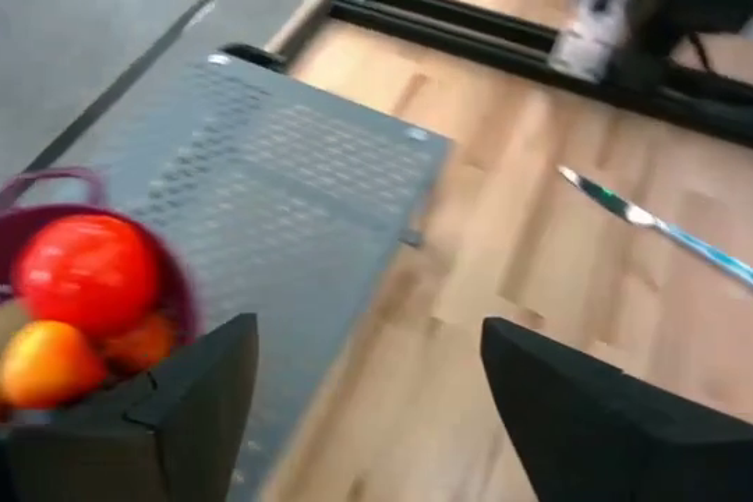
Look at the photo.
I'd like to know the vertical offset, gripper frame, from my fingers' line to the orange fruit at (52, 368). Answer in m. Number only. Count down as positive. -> 0.040
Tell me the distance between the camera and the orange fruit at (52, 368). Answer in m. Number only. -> 0.164
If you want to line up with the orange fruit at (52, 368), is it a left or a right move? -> left
